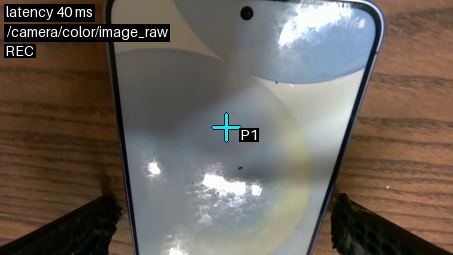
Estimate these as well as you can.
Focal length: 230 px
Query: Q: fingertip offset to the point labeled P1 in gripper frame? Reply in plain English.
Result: It's 0.0 inches to the right, 1.6 inches up and 0.2 inches back.
